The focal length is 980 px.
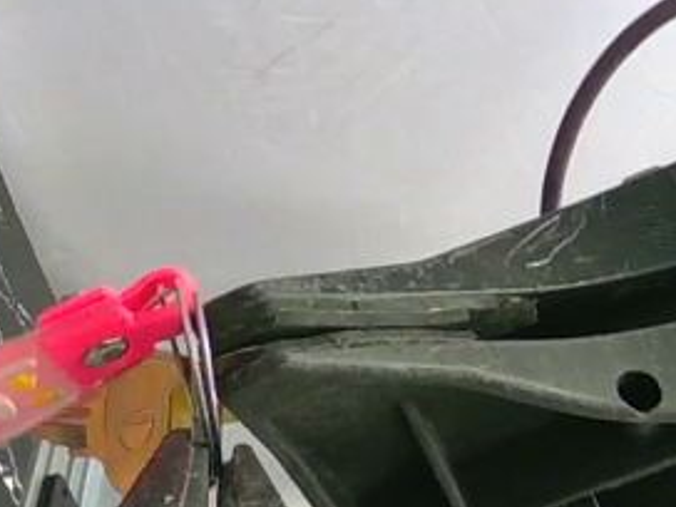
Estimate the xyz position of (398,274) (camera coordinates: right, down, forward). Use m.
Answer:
(0.010, 0.004, 0.167)

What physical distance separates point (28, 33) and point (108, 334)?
0.53 m

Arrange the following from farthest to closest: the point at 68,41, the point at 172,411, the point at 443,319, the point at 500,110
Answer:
the point at 500,110 > the point at 68,41 > the point at 443,319 > the point at 172,411

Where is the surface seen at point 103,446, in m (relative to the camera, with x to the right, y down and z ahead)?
(-0.036, 0.030, 0.147)

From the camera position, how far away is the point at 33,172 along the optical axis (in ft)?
2.17

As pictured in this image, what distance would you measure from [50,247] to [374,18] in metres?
0.28

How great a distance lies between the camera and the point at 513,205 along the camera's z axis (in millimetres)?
721

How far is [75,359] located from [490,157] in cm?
58.7

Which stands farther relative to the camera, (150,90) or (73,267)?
(73,267)

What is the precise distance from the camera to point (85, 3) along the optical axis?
24.12 inches

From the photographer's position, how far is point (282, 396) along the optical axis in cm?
14.7

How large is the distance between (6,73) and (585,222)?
511 millimetres

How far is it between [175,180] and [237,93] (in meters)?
0.08

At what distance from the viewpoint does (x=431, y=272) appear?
172 mm

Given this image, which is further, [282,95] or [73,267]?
[73,267]

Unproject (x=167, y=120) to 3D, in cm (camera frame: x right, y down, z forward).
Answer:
(-11.6, -9.0, 66.2)

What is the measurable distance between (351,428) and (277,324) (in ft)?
0.10

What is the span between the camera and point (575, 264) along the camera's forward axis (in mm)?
192

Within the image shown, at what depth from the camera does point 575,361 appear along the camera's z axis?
17.7 cm

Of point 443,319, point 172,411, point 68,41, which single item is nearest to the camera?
point 172,411

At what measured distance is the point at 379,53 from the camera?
0.65 meters

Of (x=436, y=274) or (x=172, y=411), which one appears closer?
(x=172, y=411)

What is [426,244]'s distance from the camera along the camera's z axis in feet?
2.41
